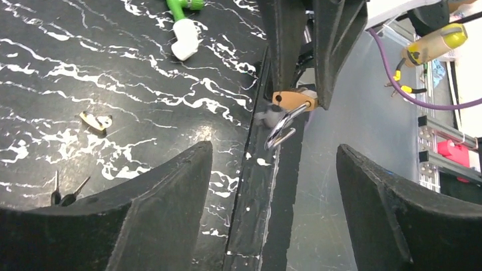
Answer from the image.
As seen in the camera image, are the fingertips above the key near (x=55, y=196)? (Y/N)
Y
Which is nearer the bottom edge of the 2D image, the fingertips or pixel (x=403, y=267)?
pixel (x=403, y=267)
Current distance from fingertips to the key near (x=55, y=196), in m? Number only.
0.392
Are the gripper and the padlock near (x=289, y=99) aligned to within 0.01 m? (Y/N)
N
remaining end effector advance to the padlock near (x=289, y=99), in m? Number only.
0.054
